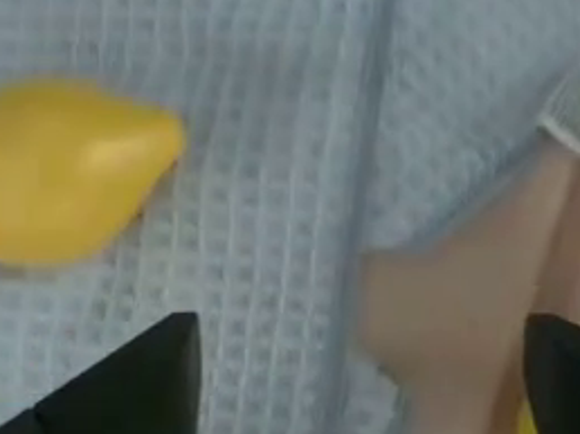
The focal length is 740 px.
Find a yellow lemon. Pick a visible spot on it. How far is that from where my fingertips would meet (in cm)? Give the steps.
Where the fingertips would meet: pixel (384, 346), depth: about 10.9 cm
Yellow lemon: pixel (55, 154), depth: about 15.6 cm
Forward = object depth - fingertip depth = 15.6 - 10.9 = 4.7 cm
Right of the fingertips: about -6.6 cm
Down from the fingertips: about -3.3 cm
Straight-line distance = sqrt(forward^2 + right^2 + down^2) = sqrt(4.7^2 + (-6.6)^2 + (-3.3)^2) = 8.7 cm
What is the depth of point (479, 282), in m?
0.201
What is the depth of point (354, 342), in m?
0.199
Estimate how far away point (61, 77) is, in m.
0.193
